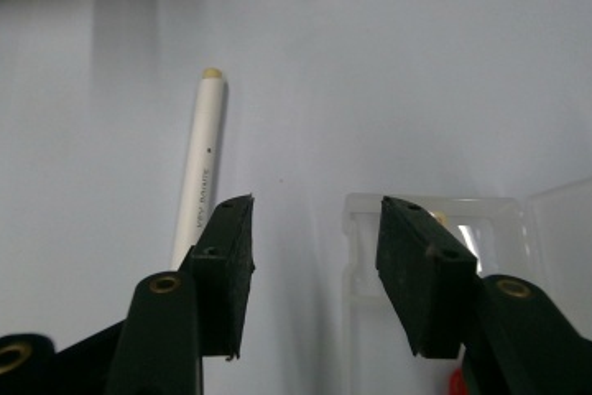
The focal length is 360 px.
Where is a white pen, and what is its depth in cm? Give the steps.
Location: (199, 171)
Edge pixels: (186, 167), (214, 171)
Size in pixels = sqrt((214 - 186)^2 + (171 - 167)^2) = 28 px
Actual size ≈ 1.3 cm
Depth = focal length * actual size / size in pixels = 360 * 1.3 / 28 = 16.7 cm
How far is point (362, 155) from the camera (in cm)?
17.7
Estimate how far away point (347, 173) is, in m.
0.174
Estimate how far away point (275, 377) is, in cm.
14.5
